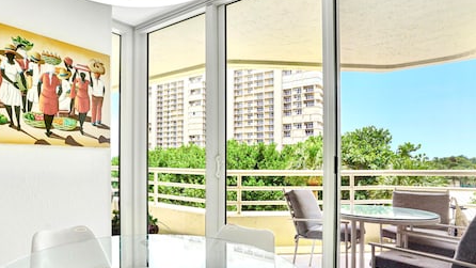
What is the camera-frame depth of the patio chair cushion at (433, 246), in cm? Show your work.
Edges: (407, 238), (457, 248)
True span parallel to the image plane: about 26.6 cm
Apparent span = sqrt((457 - 407)^2 + (248 - 238)^2) = 51 px
Focal length: about 340 px
Distance from the camera = focal length * true span / apparent span = 340 * 26.6 / 51 = 177.3 cm
